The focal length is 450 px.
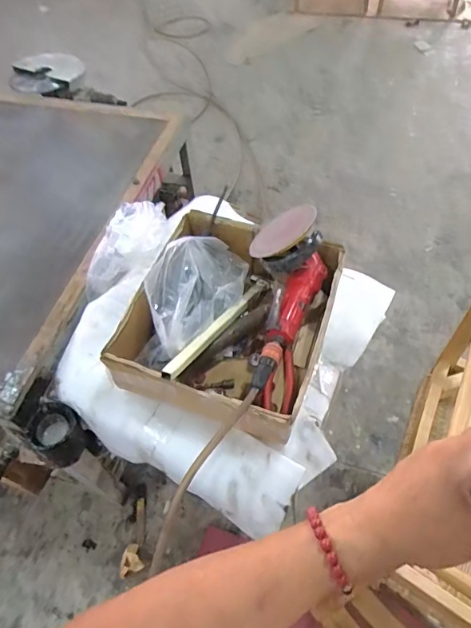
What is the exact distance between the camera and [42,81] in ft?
4.399

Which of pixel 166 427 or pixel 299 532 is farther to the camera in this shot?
pixel 166 427

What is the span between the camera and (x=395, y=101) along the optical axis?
2.366 m

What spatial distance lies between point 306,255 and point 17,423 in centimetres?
55.5

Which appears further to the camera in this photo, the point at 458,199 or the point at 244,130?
the point at 244,130

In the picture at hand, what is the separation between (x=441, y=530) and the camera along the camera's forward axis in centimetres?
28.2

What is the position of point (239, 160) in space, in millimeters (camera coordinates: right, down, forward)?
(17, -738, 2153)

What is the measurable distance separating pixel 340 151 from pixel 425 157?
393mm

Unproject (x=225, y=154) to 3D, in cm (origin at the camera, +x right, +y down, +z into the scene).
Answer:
(-4.9, -78.0, 218.4)

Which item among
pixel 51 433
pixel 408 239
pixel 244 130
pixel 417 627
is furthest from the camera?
pixel 244 130

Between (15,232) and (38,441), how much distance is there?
41.0cm

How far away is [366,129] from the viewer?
224.7 centimetres

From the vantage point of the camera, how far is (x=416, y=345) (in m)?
1.583

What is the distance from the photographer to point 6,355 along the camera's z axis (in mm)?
834

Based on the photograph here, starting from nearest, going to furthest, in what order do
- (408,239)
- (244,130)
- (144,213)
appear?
(144,213) → (408,239) → (244,130)

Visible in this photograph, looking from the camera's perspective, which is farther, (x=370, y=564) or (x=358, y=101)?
(x=358, y=101)

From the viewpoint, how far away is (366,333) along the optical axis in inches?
31.78

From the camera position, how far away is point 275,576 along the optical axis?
0.294m

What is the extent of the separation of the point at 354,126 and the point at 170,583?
7.741ft

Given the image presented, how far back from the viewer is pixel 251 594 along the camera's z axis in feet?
0.957

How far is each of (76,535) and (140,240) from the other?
3.033 feet

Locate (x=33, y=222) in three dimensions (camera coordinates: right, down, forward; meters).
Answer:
(-0.414, -0.187, 0.912)

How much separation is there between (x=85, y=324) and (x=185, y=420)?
277 millimetres
